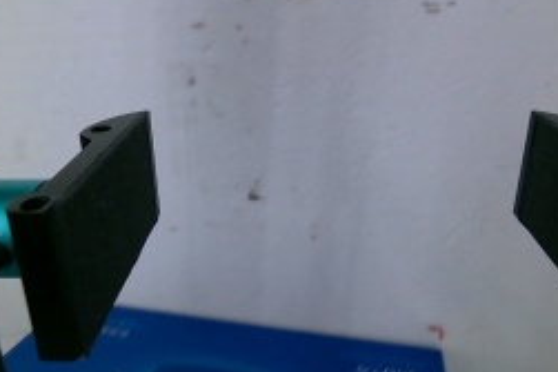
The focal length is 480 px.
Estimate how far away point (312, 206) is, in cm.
28.3
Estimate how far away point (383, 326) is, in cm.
29.4
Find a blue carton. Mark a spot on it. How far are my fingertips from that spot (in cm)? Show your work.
Where the fingertips would meet: at (337, 161), depth: about 11.4 cm
Blue carton: at (163, 355), depth: about 27.4 cm
Ahead = object depth - fingertip depth = 27.4 - 11.4 = 16.0 cm
Right of the fingertips: about -8.5 cm
Down from the fingertips: about 12.1 cm
Total distance = sqrt(ahead^2 + right^2 + down^2) = sqrt(16.0^2 + (-8.5)^2 + 12.1^2) = 21.8 cm
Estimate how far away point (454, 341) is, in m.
0.289
